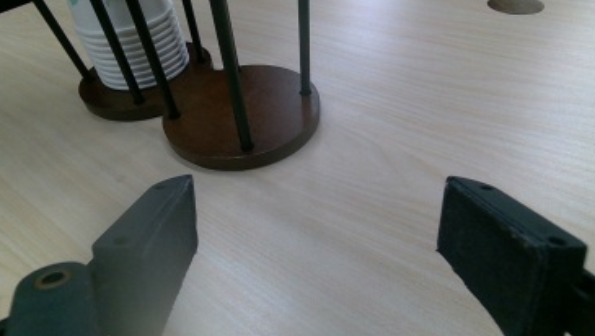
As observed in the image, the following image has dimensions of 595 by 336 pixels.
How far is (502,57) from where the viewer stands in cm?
28.5

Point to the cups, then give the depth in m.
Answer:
(132, 48), 0.243 m

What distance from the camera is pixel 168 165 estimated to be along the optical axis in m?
0.220

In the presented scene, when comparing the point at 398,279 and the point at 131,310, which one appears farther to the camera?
the point at 398,279

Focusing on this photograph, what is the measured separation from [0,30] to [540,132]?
1.810 feet

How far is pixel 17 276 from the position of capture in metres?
0.169

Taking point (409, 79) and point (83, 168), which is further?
point (409, 79)

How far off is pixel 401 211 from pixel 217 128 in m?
0.122

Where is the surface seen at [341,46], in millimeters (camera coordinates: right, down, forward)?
(39, -107, 315)

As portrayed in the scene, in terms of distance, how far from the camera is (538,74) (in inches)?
10.46

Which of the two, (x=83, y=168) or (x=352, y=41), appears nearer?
(x=83, y=168)

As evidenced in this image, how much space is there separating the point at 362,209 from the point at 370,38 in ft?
0.646

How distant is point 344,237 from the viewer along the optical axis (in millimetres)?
175

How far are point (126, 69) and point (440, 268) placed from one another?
22.3 centimetres

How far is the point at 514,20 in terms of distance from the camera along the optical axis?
1.079 feet

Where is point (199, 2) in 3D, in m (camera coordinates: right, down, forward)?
(-0.117, -0.197, 0.419)

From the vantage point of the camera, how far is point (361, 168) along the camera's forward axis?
208 millimetres

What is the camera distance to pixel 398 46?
1.016 feet
